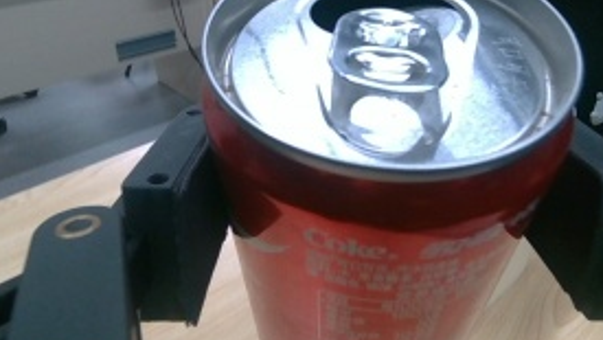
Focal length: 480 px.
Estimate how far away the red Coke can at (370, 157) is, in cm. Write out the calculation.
Actual size ≈ 5.1 cm
Opposite edges: (218, 157), (562, 157)
Size in the image = 562 − 218 = 344 px
Depth = focal length × actual size / size in the image = 480 × 5.1 / 344 = 7.1 cm
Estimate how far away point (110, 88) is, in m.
2.223
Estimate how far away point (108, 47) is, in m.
1.537
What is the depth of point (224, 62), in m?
0.078
